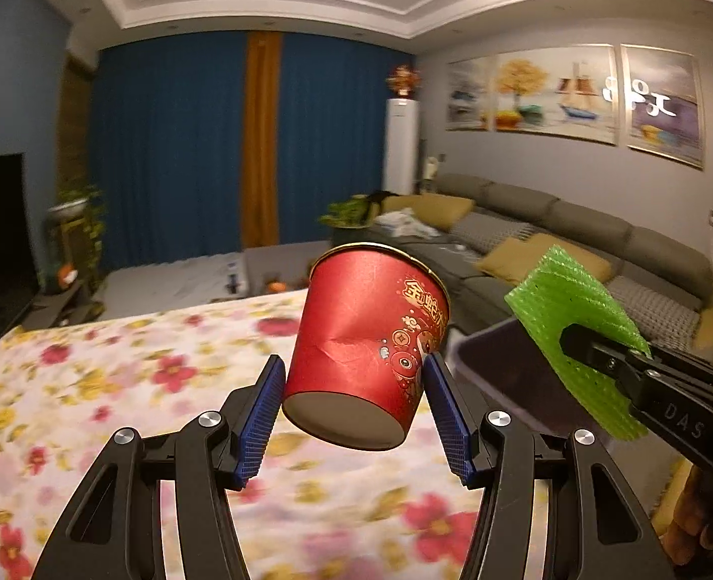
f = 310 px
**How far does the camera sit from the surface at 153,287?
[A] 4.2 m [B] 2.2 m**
B

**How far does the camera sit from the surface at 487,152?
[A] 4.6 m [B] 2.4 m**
B

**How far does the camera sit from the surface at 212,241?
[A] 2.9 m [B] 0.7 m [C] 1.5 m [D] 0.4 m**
A

